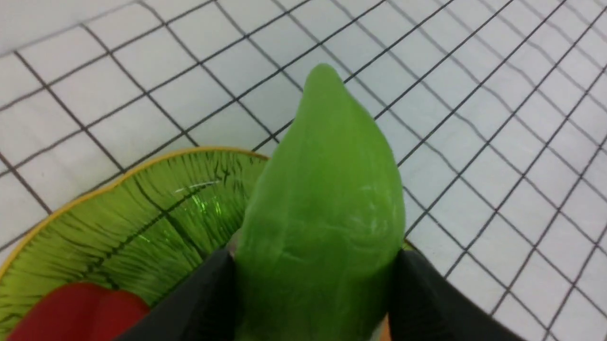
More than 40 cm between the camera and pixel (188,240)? No
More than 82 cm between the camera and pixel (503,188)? No
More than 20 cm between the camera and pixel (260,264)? No
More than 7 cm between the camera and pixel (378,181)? Yes
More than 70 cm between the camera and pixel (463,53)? No
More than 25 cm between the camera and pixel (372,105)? Yes
